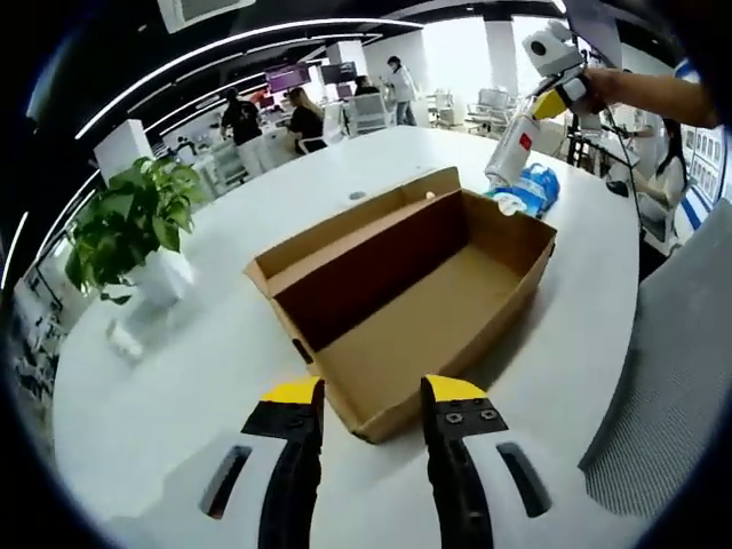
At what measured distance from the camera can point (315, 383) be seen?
98 mm

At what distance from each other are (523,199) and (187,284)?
0.71 m

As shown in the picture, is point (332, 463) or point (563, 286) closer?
point (332, 463)

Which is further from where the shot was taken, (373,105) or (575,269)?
(373,105)

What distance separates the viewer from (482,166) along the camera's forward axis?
58.2 centimetres

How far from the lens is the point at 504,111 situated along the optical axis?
268.2 centimetres

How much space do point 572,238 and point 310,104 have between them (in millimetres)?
2671

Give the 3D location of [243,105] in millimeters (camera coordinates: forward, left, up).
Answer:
(1862, 1431, 1820)

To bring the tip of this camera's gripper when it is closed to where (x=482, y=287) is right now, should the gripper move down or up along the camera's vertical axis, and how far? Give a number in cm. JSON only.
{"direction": "up", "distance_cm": 3.1}

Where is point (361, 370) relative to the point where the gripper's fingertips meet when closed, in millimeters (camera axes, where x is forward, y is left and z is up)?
(121, 11, -54)

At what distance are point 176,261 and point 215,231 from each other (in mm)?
227

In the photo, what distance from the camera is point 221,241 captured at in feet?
1.73

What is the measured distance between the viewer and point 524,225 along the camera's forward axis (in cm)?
25.7

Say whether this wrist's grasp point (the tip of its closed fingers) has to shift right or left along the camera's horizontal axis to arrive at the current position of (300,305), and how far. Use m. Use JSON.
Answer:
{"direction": "left", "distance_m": 0.074}

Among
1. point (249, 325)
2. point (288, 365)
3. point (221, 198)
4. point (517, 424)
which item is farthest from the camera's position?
point (221, 198)

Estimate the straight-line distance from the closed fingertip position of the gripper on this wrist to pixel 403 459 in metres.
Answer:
0.13

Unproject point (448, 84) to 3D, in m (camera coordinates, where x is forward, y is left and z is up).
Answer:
(3.325, -1.401, 3.536)

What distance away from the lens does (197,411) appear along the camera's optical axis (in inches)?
8.57

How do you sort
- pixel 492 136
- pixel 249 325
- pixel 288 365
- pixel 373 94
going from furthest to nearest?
pixel 492 136 → pixel 373 94 → pixel 249 325 → pixel 288 365

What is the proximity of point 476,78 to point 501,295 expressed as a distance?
474.5cm

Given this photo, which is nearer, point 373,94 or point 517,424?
point 517,424

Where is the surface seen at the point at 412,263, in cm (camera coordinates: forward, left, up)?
(31.9, -5.1, 1.2)

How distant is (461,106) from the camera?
3458 millimetres

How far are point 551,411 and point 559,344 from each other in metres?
0.08

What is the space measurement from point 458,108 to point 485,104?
2.200 ft

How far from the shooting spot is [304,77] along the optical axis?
235.4 cm

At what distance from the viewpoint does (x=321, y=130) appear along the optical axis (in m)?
2.26
